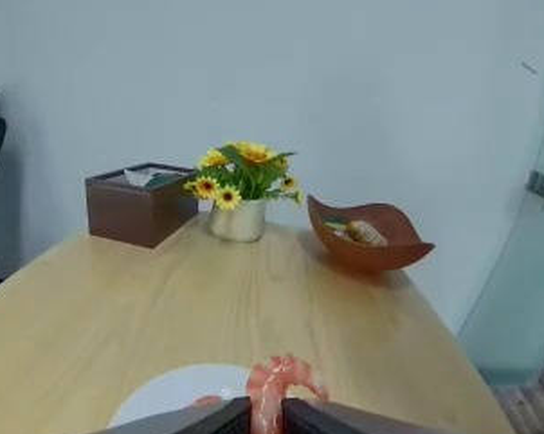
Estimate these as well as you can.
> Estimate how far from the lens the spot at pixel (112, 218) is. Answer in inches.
~15.7 in
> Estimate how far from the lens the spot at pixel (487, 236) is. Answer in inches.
~35.8 in
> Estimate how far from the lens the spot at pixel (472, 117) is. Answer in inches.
~31.6 in
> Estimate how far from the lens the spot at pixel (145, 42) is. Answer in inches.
~30.9 in
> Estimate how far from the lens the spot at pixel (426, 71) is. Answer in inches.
~30.5 in
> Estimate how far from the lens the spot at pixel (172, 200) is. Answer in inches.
~17.7 in
